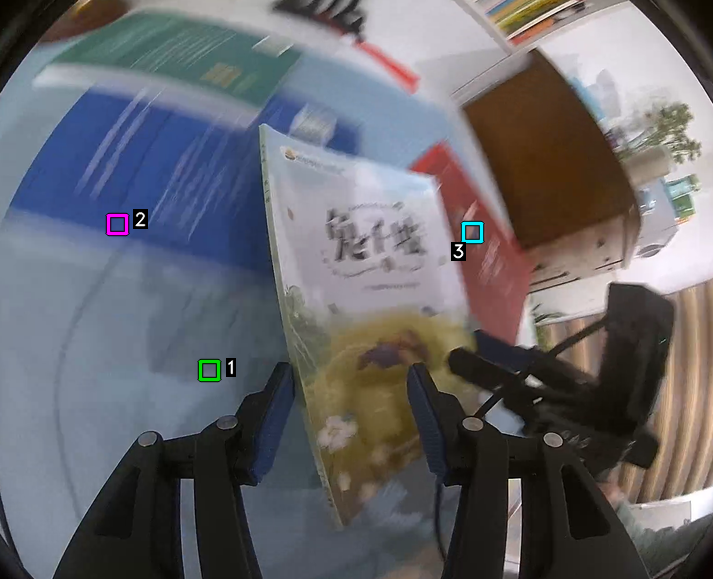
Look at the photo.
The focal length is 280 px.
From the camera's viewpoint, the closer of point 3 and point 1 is point 1.
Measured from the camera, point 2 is 4.1 in away.
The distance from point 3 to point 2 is 12.1 in.
